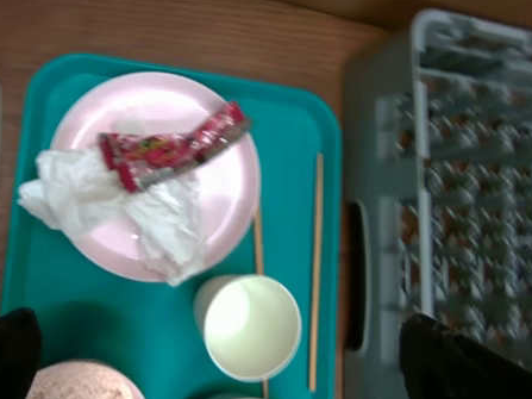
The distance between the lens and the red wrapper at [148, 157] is 31.5 cm.
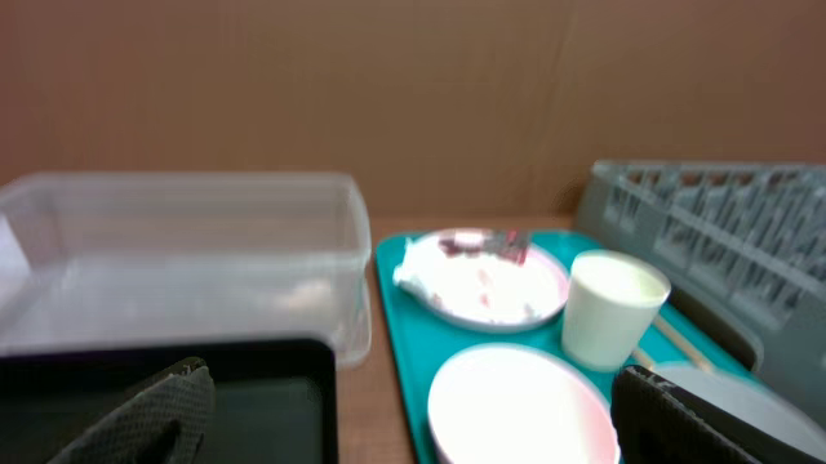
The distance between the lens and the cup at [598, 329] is 34.9 cm.
